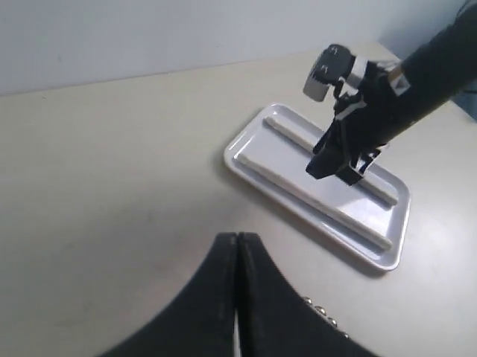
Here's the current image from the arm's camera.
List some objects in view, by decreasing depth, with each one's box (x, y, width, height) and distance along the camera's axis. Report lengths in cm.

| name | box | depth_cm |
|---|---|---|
| white strip | [265, 117, 133, 89] | 54.5 |
| white tray | [224, 104, 186, 167] | 54.2 |
| white strip | [237, 152, 156, 98] | 48.5 |
| white strip | [335, 99, 32, 21] | 36.1 |
| white strip | [346, 57, 22, 32] | 35.9 |

